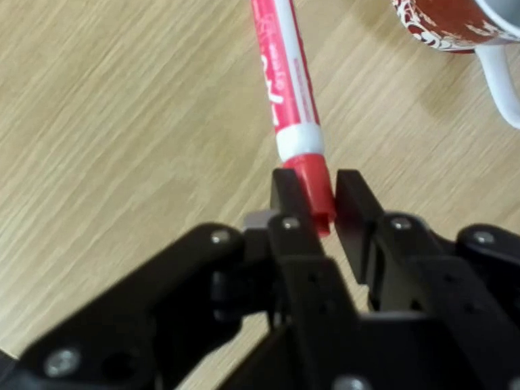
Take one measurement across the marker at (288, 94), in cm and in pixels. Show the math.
Actual size ~ 1.6 cm
Endpoints: (269, 98), (312, 90)
Size in the image = sqrt((312 - 269)**2 + (98 - 90)**2) = 44 px
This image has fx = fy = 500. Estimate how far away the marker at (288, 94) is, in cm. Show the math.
Distance from the camera = focal length * actual size / size in the image = 500 * 1.6 / 44 = 18.2 cm
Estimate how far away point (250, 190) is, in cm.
31.3
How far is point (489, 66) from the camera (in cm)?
26.6
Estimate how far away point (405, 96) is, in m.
0.303
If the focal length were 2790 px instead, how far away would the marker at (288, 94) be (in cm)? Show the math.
Distance from the camera = focal length * actual size / size in the image = 2790 * 1.6 / 44 = 101.5 cm
